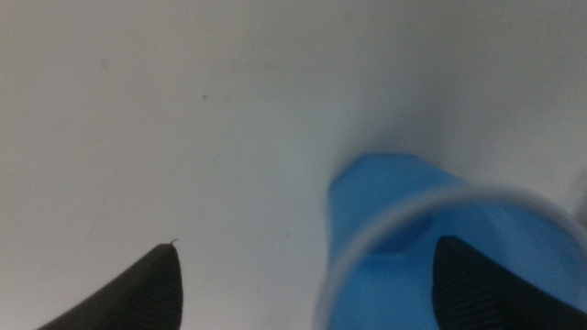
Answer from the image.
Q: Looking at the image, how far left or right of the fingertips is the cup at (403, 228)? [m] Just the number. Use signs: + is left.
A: -0.042
